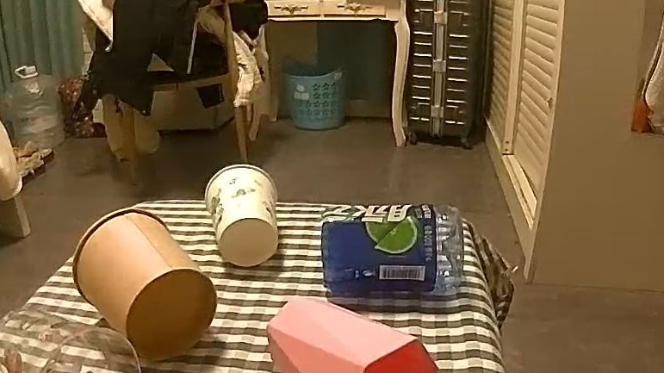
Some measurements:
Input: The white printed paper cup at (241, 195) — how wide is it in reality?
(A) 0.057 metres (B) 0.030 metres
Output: A
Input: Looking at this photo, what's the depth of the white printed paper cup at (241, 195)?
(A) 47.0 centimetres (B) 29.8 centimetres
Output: A
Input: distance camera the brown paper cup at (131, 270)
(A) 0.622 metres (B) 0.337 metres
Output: B
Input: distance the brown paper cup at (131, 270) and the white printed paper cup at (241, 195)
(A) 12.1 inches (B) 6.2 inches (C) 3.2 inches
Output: B
